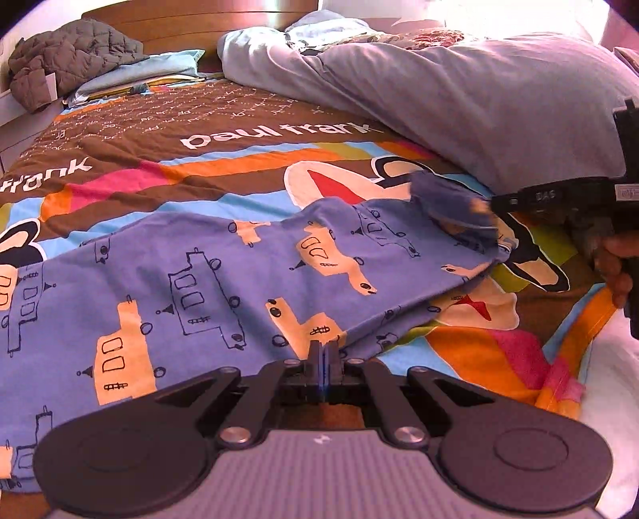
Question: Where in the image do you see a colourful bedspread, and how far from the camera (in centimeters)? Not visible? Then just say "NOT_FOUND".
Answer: (x=224, y=168), 37.7 cm

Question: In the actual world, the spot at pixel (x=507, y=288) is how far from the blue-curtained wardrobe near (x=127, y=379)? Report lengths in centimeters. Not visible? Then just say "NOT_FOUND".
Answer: NOT_FOUND

